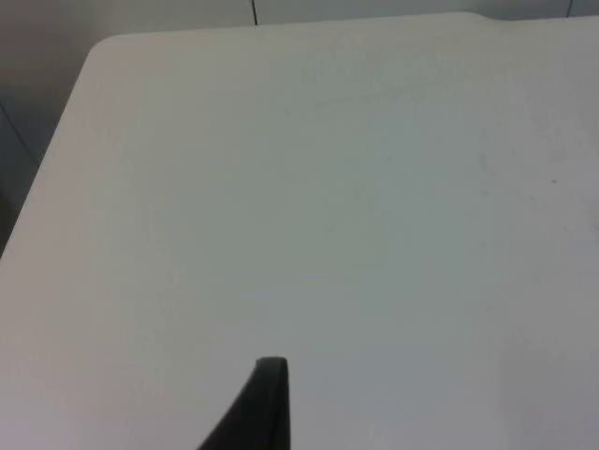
Question: So how far away from us is the point at x=146, y=24 in this picture?
A: 76.6 cm B: 129.0 cm
Answer: A

Question: Range to the point at x=80, y=427?
A: 131.8 cm B: 72.9 cm C: 22.3 cm D: 40.3 cm
Answer: D

Question: How far from the camera would you say the point at x=194, y=76 is?
A: 69.1 cm B: 42.5 cm C: 112.4 cm
Answer: A

Question: I need to know: is the point at x=543, y=367 over 20 cm from the camera?
A: No B: Yes
Answer: B

Question: From this vantage point, how far off is the point at x=247, y=365?
A: 65.7 cm B: 42.8 cm
Answer: B

Question: distance from camera to the point at x=188, y=407?
A: 40.8 cm B: 12.5 cm C: 27.5 cm D: 18.5 cm
Answer: A

Question: What's the 3D distance the point at x=543, y=367 to the point at x=194, y=76?
A: 49.9 cm B: 96.5 cm
Answer: A

Question: Depth reading at the point at x=135, y=435?
A: 39.7 cm B: 28.3 cm
Answer: A

